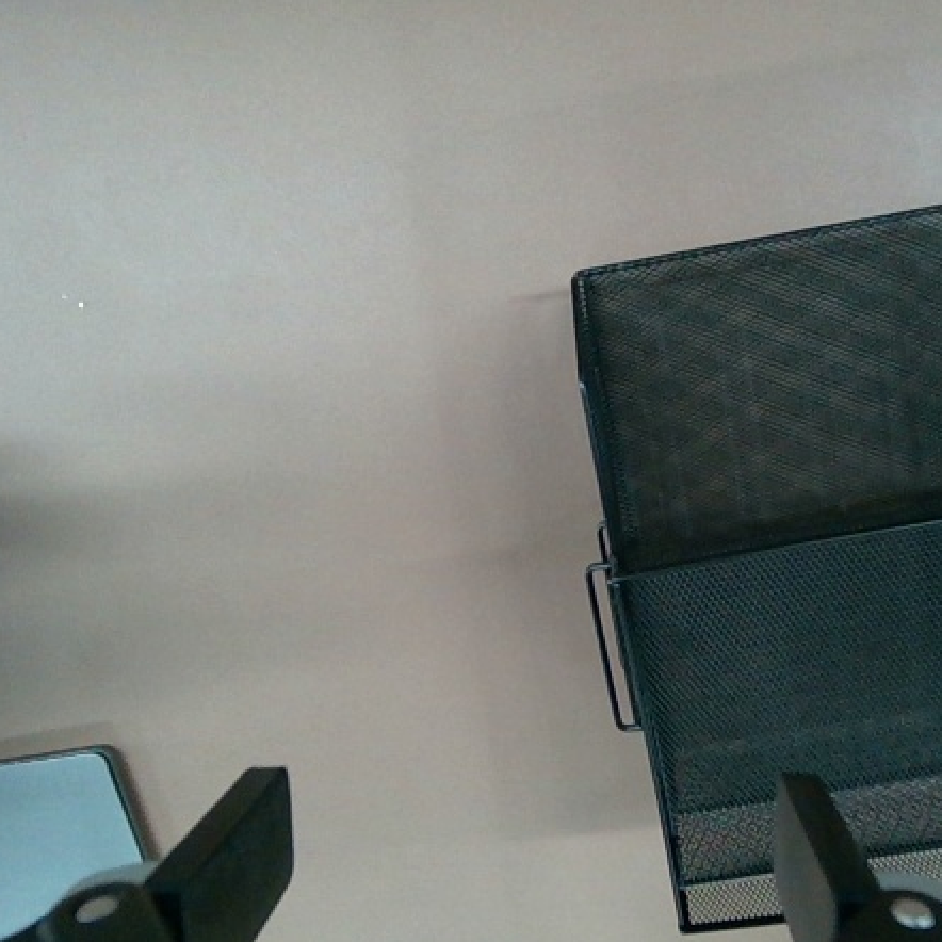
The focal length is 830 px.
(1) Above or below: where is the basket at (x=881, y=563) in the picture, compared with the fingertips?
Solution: The basket at (x=881, y=563) appears above the fingertips in the picture.
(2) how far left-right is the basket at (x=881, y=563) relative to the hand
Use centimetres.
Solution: Something like 19.6 centimeters right.
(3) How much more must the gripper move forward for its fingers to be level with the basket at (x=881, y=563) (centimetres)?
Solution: Around 35.9 centimeters forward.
